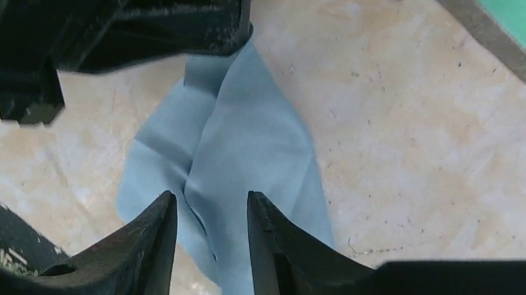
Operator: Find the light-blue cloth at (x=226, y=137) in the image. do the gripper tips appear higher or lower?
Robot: lower
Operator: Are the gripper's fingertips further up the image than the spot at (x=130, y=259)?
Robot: yes
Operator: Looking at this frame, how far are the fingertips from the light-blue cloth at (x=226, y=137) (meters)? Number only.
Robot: 0.031
